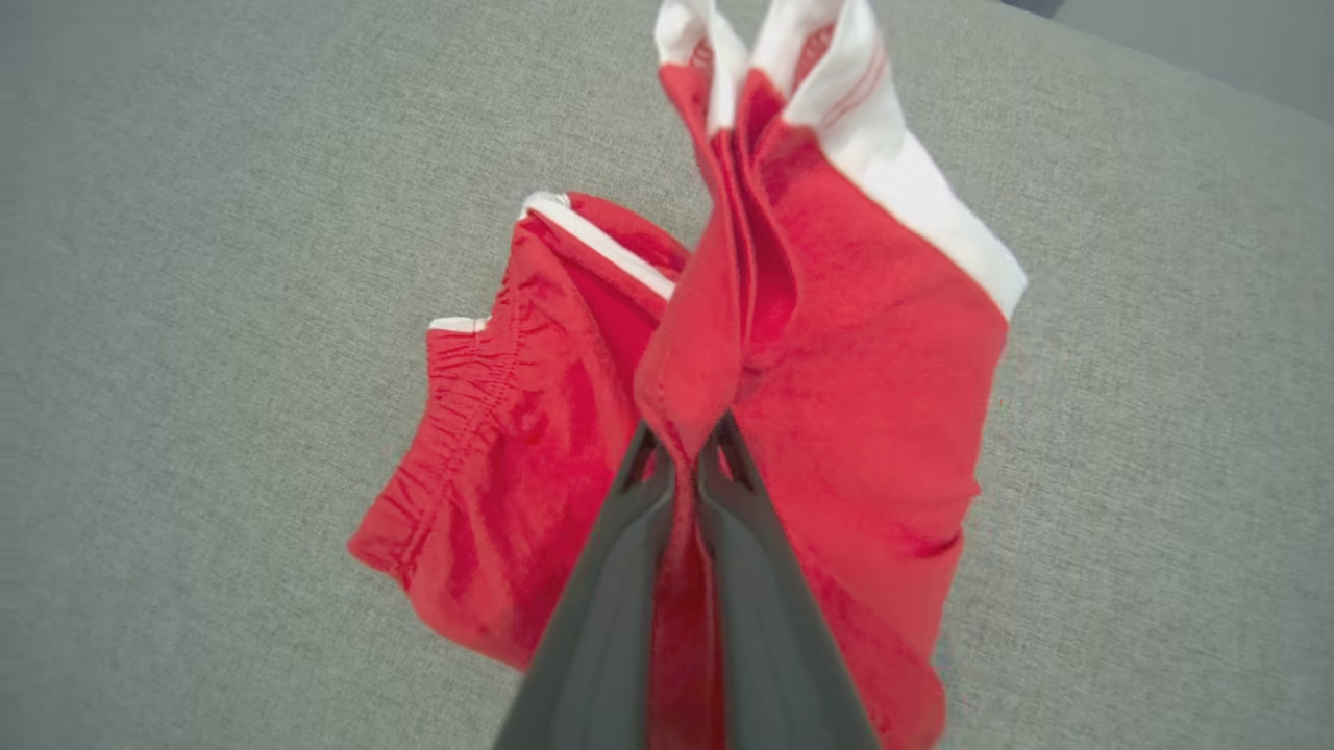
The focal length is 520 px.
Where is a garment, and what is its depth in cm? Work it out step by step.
Pixel: (501, 459)
Opposite edges: (431, 627), (602, 199)
Span in pixels = √((602 − 431)² + (627 − 199)²) = 461 px
Actual span ≈ 14.0 cm
Distance = focal length × actual span / span in pixels = 520 × 14.0 / 461 = 15.8 cm
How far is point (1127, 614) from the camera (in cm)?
16.9
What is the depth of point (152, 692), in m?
0.184
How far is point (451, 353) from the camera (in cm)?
16.1
